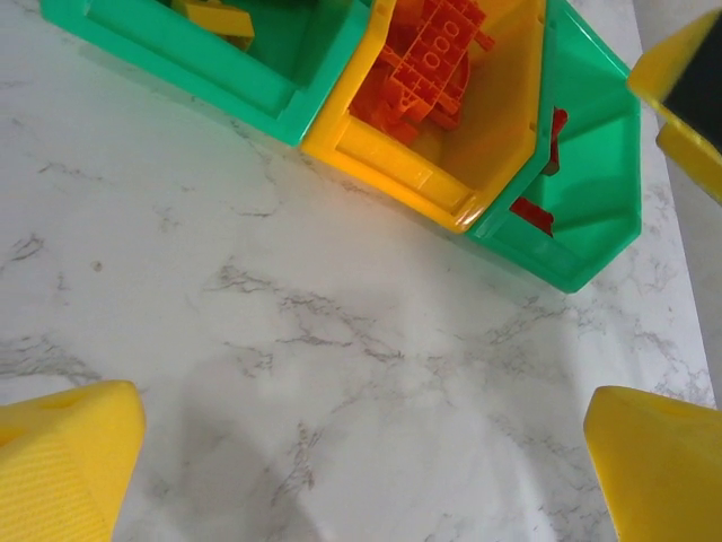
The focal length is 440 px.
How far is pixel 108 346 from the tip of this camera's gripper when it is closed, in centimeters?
15.0

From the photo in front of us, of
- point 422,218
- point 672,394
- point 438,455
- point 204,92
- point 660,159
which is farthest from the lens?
point 660,159

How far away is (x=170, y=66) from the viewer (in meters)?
0.20

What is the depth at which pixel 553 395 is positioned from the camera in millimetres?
352

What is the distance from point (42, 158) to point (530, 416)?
1.131 ft

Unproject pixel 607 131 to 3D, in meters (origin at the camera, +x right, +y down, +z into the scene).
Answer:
(0.202, -0.112, 0.357)

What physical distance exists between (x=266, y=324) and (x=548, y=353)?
0.790 feet

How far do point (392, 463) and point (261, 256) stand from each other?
144 mm

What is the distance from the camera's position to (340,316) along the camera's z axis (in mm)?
261

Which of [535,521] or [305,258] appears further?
[535,521]

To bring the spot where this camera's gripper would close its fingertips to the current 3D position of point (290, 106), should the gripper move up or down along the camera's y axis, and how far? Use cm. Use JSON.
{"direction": "up", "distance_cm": 10.9}

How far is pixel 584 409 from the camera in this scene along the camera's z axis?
371 millimetres

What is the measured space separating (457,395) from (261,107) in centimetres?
21.7

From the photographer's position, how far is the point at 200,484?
20.5 cm

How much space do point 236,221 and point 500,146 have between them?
0.16 m

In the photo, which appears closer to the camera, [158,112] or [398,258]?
[158,112]

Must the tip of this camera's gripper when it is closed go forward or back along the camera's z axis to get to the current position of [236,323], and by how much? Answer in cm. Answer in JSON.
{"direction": "forward", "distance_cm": 13.2}

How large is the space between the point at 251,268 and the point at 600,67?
313mm

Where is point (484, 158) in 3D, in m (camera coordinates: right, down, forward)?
(0.079, -0.070, 0.279)

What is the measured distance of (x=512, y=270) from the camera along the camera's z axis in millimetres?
352

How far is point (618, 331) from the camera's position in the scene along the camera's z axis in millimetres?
421

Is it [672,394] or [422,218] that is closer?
[422,218]

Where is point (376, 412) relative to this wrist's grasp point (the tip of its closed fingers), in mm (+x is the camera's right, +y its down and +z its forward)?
(9, 56, 167)

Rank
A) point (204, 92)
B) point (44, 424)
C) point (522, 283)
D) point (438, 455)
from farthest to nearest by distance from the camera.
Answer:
1. point (522, 283)
2. point (438, 455)
3. point (204, 92)
4. point (44, 424)

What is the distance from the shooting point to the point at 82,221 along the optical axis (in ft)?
0.65

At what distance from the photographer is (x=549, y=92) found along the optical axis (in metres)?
0.28

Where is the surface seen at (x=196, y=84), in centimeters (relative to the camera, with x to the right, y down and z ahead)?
(-7.6, -8.7, 20.6)
